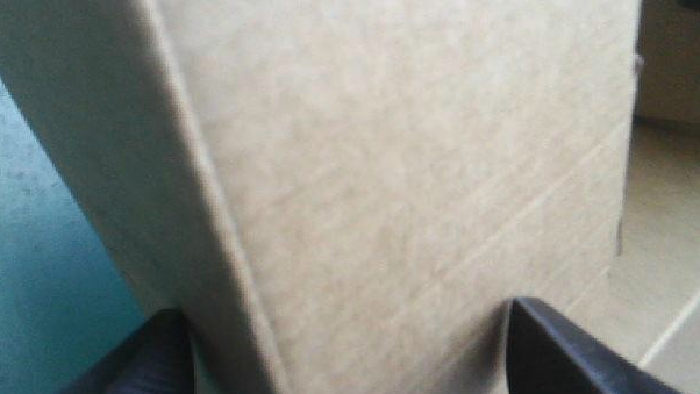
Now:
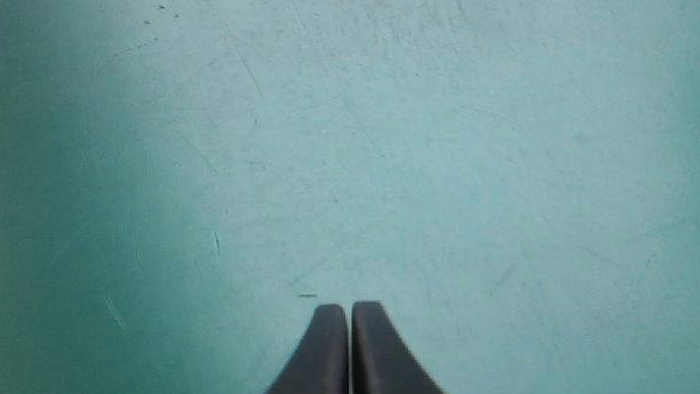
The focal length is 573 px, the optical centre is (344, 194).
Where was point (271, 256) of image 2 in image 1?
out of view
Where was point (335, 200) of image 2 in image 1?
out of view
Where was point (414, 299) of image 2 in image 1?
out of view
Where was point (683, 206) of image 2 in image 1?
out of view
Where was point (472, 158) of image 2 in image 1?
out of view
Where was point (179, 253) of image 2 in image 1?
out of view
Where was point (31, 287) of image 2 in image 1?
out of view
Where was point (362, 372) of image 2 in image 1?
on the gripper
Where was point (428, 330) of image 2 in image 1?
out of view
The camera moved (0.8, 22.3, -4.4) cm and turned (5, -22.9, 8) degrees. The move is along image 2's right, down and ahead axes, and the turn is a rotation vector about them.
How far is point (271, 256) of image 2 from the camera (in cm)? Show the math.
In image 1: out of view, so can't triangulate
Depth ≈ 28.6 cm
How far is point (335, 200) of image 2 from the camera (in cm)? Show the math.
In image 1: out of view, so can't triangulate
Depth ≈ 30.2 cm
